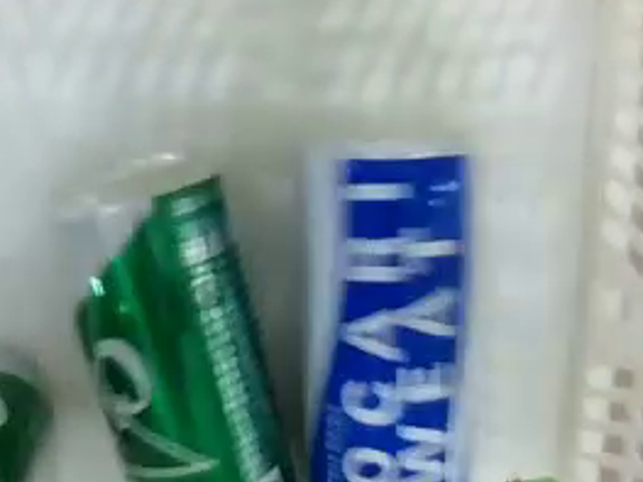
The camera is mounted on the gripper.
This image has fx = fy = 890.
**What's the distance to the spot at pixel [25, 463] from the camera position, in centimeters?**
24.0 cm

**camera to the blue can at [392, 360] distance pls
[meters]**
0.224 m

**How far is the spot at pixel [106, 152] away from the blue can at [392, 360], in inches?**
4.2 in

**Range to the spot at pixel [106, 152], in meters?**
0.262 m

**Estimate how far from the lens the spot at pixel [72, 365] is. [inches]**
10.8 in

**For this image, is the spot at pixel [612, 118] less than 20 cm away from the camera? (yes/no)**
No

